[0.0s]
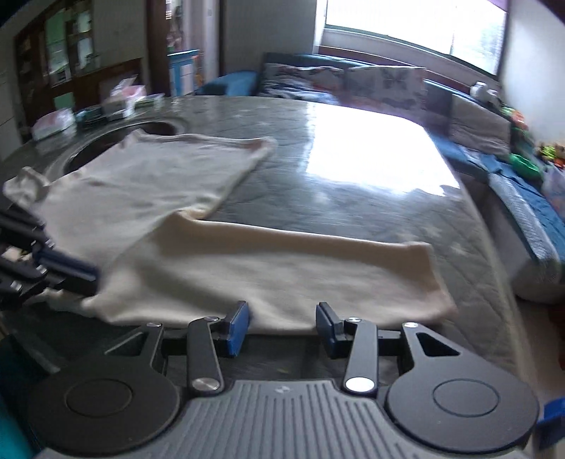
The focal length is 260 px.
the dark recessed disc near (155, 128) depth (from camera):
44.5 cm
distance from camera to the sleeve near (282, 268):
20.2 cm
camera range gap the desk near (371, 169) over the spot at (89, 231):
11.9 cm
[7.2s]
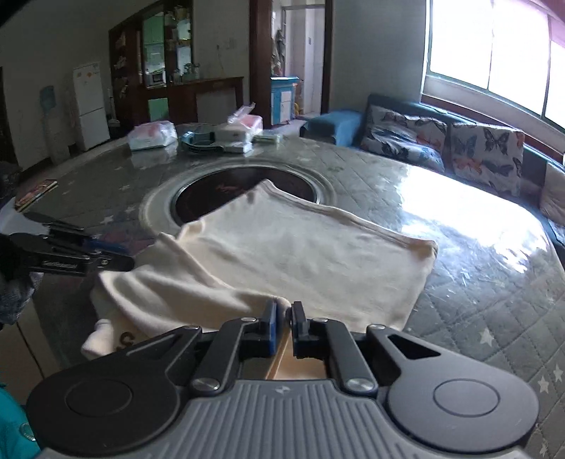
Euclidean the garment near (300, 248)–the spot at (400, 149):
152.4 cm
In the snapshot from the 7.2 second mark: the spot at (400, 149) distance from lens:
148.2 cm
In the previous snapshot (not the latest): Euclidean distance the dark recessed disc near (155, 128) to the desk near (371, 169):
41.8 cm
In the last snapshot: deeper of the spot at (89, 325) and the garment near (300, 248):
The garment near (300, 248)
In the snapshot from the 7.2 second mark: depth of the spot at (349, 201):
40.1 cm
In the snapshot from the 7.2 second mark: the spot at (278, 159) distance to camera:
53.8 cm
